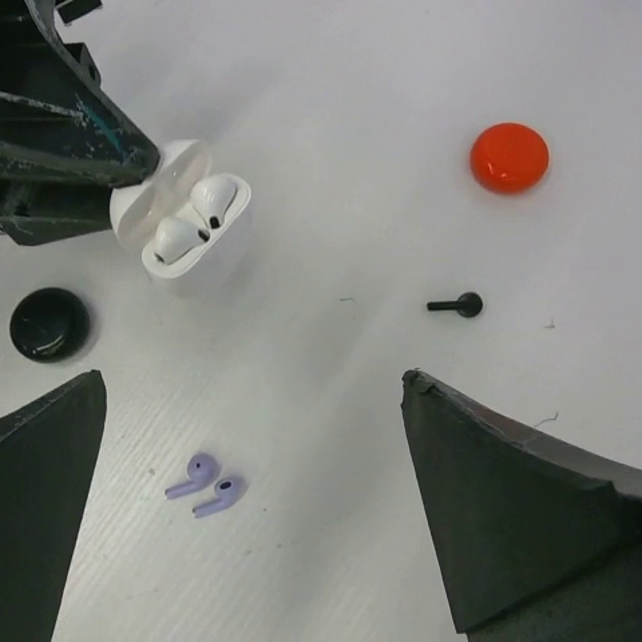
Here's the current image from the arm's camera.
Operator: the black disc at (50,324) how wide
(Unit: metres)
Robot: 0.049 metres
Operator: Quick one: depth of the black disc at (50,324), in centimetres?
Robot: 31.9 centimetres
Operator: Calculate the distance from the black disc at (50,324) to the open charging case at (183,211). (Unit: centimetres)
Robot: 17.7 centimetres
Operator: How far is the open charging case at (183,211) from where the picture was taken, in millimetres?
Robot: 179 millimetres
